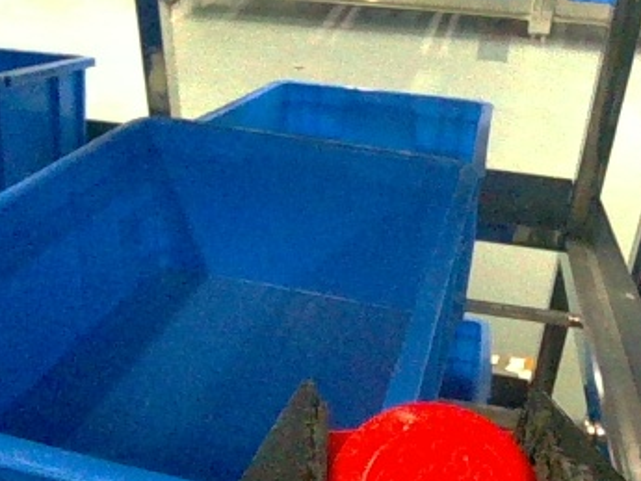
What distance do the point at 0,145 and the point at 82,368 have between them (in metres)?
0.513

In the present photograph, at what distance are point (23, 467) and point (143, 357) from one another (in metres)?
0.345

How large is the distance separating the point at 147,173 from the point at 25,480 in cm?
44.4

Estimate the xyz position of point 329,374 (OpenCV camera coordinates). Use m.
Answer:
(0.007, 0.116, 0.643)

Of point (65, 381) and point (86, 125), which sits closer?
point (65, 381)

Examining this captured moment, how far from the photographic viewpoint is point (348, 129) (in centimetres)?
111.5

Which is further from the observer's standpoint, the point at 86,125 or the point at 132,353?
the point at 86,125

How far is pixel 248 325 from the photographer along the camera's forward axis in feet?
2.307

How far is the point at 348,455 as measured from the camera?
84 millimetres

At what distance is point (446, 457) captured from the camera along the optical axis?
8.3 cm

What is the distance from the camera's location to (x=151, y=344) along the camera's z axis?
66.9 centimetres

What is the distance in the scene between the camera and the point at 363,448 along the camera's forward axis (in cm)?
8.5

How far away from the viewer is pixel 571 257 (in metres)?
1.000

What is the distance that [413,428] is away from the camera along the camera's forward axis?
0.086 metres

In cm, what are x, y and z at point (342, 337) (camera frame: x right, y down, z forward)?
(2.0, 9.0, 69.0)

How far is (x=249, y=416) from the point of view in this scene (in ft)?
1.946

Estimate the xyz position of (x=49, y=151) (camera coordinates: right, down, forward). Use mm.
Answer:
(-409, -133, 1141)

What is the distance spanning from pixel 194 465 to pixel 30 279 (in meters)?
0.188

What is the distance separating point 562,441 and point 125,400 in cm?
56.2

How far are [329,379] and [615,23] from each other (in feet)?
2.049
